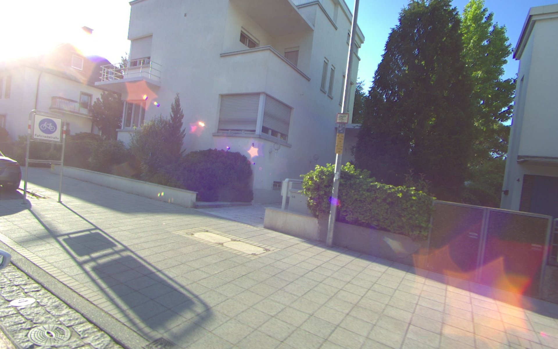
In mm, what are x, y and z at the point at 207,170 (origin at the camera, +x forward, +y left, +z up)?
(9771, 2461, 383)

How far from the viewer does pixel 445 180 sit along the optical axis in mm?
9067

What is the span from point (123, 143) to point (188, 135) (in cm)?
478

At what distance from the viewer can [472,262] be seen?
4.86m

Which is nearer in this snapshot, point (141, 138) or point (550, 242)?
point (550, 242)

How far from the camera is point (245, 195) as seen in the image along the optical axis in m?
10.6

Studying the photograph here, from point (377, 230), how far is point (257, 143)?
21.4 ft

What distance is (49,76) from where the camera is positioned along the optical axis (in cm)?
2549

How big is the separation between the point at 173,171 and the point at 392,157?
747cm

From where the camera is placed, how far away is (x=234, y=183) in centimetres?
1017

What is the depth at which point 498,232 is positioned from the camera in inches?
185

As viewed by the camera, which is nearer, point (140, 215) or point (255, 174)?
point (140, 215)

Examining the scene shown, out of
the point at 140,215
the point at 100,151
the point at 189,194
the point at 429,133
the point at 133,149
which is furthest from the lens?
the point at 100,151

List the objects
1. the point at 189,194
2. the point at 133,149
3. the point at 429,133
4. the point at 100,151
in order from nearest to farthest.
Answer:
1. the point at 189,194
2. the point at 429,133
3. the point at 133,149
4. the point at 100,151

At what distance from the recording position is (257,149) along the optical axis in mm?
11125

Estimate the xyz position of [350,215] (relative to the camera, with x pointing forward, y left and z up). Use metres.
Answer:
(5.97, -1.47, -0.66)

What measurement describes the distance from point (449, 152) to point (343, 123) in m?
4.96

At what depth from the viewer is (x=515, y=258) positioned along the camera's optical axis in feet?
15.0

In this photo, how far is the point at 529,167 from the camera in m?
10.1

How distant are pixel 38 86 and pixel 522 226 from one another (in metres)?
33.7

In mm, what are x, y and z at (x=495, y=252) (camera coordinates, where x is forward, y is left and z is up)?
(4705, -3536, -1111)

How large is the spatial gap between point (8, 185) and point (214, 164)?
578 cm

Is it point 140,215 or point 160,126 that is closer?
point 140,215
